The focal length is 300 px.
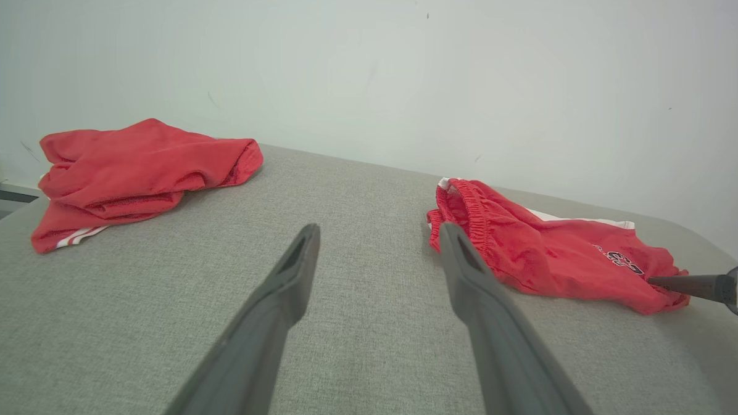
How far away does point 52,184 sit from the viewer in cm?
25.8

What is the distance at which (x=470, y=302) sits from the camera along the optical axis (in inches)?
3.20

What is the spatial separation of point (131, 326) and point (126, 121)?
653mm

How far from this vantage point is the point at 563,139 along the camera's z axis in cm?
66.5

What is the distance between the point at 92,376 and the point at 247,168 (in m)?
0.255

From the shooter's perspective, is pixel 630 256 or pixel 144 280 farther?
pixel 630 256

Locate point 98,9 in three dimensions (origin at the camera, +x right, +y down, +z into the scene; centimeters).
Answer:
(-51.9, -38.1, 56.8)

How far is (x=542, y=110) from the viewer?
2.095 feet

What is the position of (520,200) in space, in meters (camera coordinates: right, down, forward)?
(0.254, -0.011, 0.497)

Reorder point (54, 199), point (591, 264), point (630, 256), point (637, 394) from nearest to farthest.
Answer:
point (637, 394)
point (54, 199)
point (591, 264)
point (630, 256)

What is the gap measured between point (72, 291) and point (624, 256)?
551 mm

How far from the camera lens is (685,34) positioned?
55.4 cm

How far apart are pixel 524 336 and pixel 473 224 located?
9.11 inches

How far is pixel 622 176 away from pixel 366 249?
743mm

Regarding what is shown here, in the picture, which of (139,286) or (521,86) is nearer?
(139,286)

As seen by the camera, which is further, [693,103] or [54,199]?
[693,103]

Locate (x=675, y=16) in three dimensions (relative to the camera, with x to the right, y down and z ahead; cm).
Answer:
(59.1, -37.1, 54.2)

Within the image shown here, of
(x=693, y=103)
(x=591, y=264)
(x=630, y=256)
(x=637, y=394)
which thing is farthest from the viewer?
(x=693, y=103)

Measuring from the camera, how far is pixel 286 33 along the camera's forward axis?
590 millimetres

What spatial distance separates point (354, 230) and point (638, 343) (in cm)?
29.9

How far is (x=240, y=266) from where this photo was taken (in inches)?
10.43

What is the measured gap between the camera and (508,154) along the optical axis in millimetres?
687

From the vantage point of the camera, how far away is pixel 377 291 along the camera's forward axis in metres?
0.263
